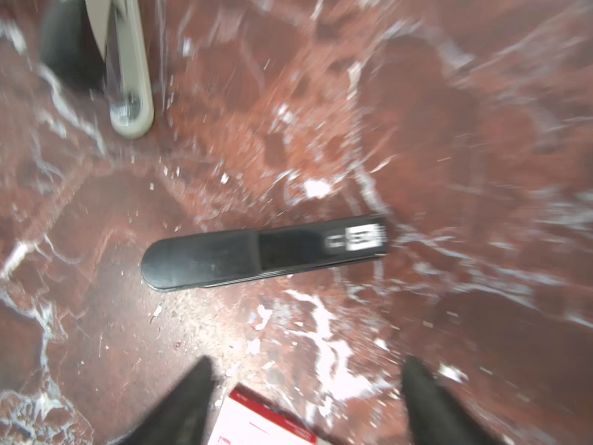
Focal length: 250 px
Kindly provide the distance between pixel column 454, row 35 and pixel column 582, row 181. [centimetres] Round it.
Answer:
14 centimetres
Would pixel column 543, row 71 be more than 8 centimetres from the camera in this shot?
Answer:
yep
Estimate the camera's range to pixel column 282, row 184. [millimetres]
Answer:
206 millimetres
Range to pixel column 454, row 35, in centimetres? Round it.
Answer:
20 centimetres
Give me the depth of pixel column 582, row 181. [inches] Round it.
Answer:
7 inches
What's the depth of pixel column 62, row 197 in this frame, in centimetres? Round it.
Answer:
23 centimetres
